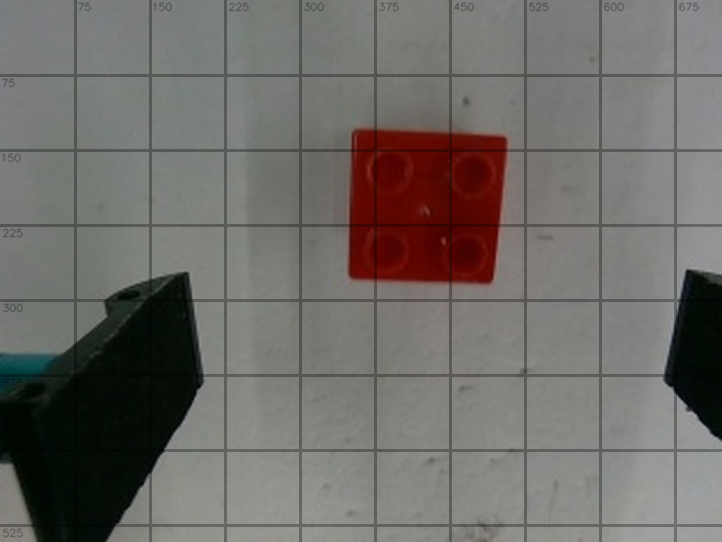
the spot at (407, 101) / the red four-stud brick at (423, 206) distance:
4.9 centimeters.
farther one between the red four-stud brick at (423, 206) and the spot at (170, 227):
The spot at (170, 227).
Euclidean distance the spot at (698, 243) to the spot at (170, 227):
15.5 centimeters.
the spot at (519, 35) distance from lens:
12.9 centimeters.
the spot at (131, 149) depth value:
14.0 centimeters.
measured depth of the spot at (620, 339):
15.1 centimeters.
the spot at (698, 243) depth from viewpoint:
14.3 centimeters.
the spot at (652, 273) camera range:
14.5 centimeters.
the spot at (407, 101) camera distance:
13.4 centimeters.
